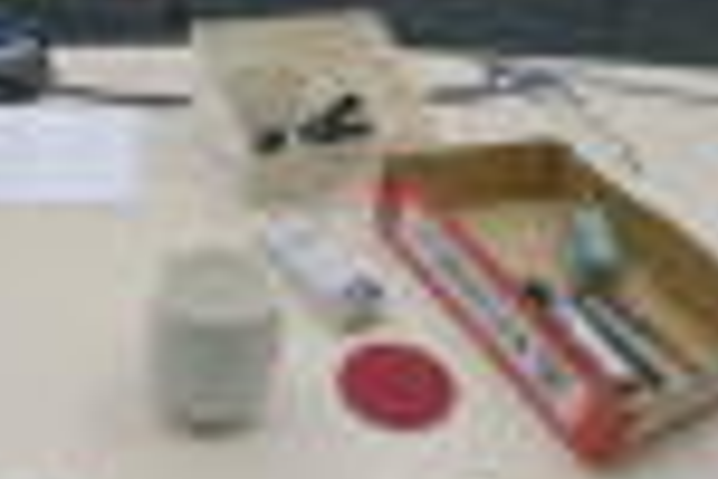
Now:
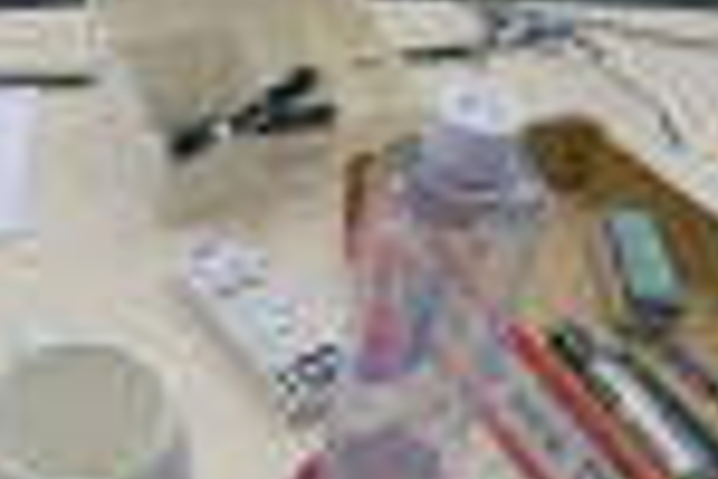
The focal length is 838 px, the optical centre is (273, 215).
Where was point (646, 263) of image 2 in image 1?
[596, 241]
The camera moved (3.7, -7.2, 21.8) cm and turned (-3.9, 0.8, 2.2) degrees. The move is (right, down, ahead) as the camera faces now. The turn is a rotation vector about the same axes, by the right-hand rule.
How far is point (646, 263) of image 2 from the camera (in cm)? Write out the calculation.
In image 1: (596, 241)
Lens distortion: too large to triangulate
Depth by eye ≈ 52.9 cm
